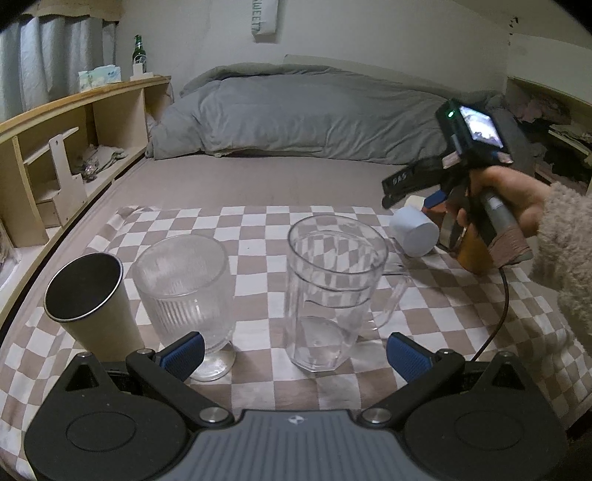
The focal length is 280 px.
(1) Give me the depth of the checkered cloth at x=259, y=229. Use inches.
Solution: 17.0 inches
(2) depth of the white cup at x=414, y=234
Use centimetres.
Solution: 37.6 centimetres
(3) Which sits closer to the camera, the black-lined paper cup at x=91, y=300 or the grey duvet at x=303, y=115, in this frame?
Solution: The black-lined paper cup
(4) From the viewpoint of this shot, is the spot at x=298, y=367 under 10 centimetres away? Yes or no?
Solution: No
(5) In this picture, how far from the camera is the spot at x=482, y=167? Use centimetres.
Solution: 22.4 centimetres
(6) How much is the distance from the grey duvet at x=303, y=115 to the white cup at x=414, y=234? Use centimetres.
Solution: 76.2 centimetres
